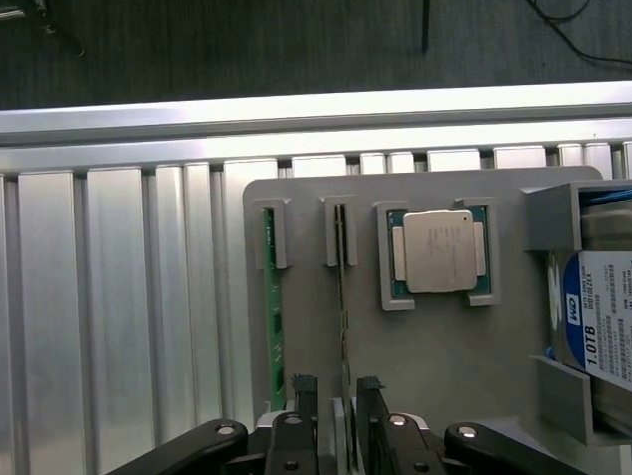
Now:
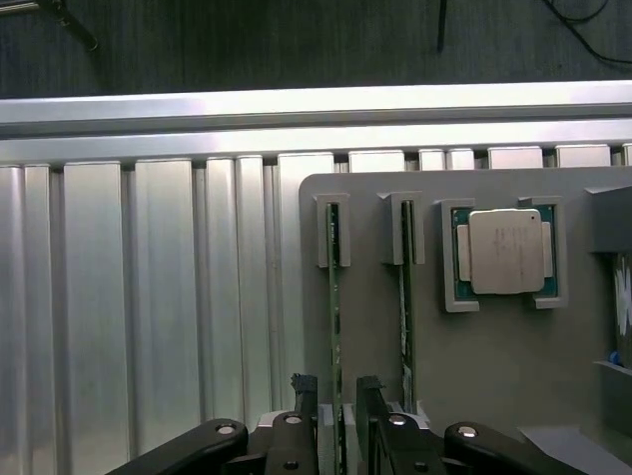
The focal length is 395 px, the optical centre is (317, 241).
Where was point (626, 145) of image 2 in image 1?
[560, 146]
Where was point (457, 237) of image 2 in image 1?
[393, 238]
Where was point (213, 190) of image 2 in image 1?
[162, 197]
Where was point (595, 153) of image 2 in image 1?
[531, 154]
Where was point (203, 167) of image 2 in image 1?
[153, 175]
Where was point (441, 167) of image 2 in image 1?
[382, 171]
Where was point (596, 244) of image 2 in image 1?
[530, 243]
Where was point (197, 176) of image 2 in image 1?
[148, 183]
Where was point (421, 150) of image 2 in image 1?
[363, 154]
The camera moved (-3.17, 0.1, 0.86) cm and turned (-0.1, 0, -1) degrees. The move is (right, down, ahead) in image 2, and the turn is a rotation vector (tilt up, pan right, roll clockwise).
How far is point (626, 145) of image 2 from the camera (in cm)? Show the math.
In image 1: (560, 146)
Lens distortion: small
With the camera's turn undone = (560, 146) rotated by (0.1, 0, 1) degrees = (562, 150)
Shift in x = 562 - 626 = -64 px
Pixels from centre = 562 - 317 = 245 px
Depth = (focal length · move right - pixels from centre · move ahead) / shift = (395 · (-3.17) - 245 · 0.86) / (-64) = (-1252.15 - 210.7) / (-64) = -1462.85 / (-64) = 22.9 cm
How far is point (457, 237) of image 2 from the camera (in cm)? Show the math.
In image 1: (393, 238)
Lens distortion: small
With the camera's turn undone = (393, 238) rotated by (0.1, 0, 1) degrees = (393, 239)
Shift in x = 393 - 457 = -64 px
Pixels from centre = 393 - 317 = 76 px
Depth = (focal length · move right - pixels from centre · move ahead) / shift = (395 · (-3.17) - 76 · 0.86) / (-64) = (-1252.15 - 65.36) / (-64) = -1317.51 / (-64) = 20.6 cm
